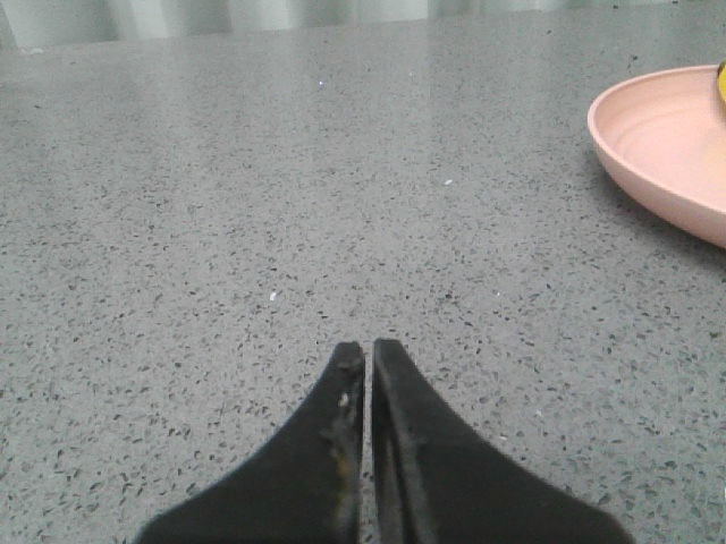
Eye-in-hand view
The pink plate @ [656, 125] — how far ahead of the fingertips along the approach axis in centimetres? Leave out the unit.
22.2
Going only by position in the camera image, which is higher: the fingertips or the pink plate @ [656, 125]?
the pink plate @ [656, 125]
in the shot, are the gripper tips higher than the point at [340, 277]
no
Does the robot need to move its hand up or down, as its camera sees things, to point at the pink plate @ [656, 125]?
up
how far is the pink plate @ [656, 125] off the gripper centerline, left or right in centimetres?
right: 16.8
